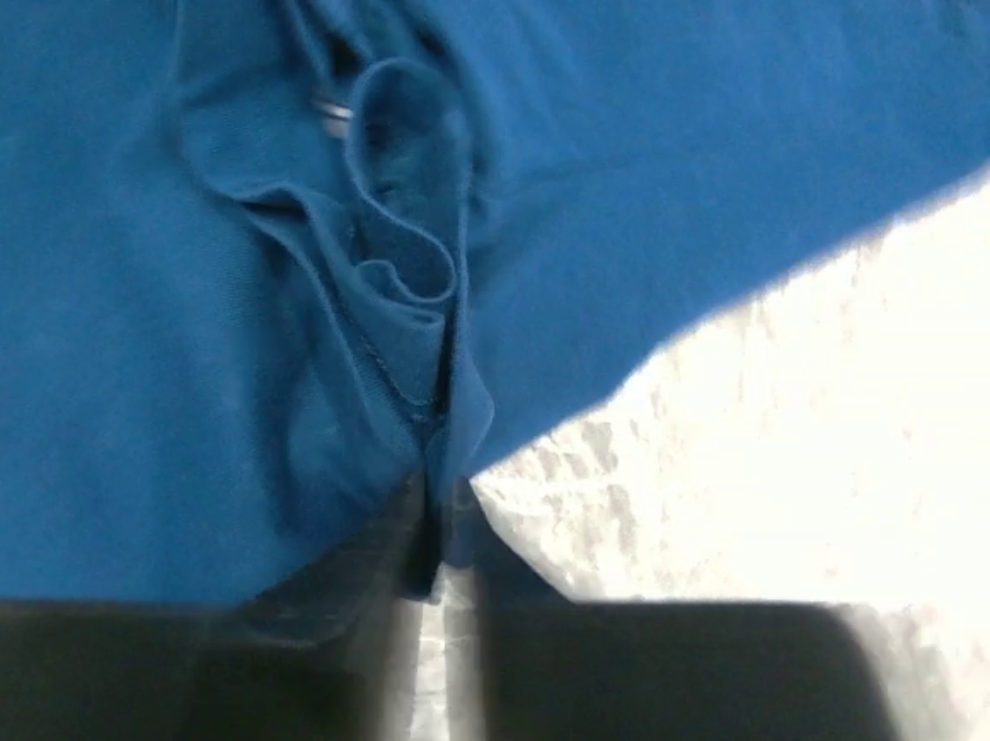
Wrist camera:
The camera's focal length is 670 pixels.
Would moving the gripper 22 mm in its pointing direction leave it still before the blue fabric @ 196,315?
yes
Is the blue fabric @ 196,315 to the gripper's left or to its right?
left
